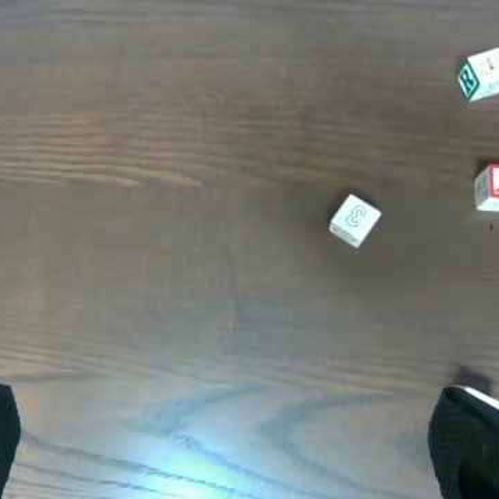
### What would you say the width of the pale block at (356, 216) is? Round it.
about 3 centimeters

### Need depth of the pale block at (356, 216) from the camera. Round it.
about 37 centimeters

